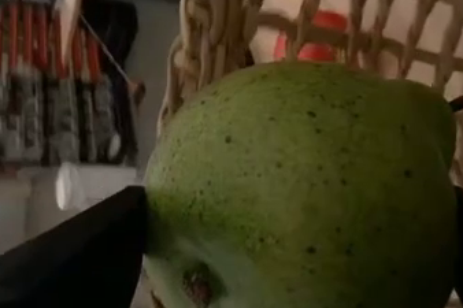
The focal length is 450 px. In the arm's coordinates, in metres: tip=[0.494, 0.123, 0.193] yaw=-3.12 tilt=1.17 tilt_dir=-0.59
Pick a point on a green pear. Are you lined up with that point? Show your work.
Green pear: pixel (298, 204)
Where the gripper would land if lowered vertically: (300, 210)
Gap right in the image ~ 0.027 m
Gap up in the image ~ -0.001 m
Image right, in the arm's axes = (cos(yaw), sin(yaw)) = (cos(-3.12), sin(-3.12)) = (-1.000, -0.022)
Image up, in the arm's axes = (-sin(yaw), cos(yaw)) = (0.022, -1.000)
Move = gap right * image right + gap up * image up = 0.027 * (-1.000, -0.022) + (-0.001) * (0.022, -1.000) = (-0.027, 0.000) m
Goal = tip + move = (0.494, 0.123) + (-0.027, 0.000) = (0.467, 0.123) m
Distance to move = sqrt((-0.027)**2 + 0.000**2) = 0.027 m
Lined up (within 0.02 m)? 0.027 >= 0.02, so no
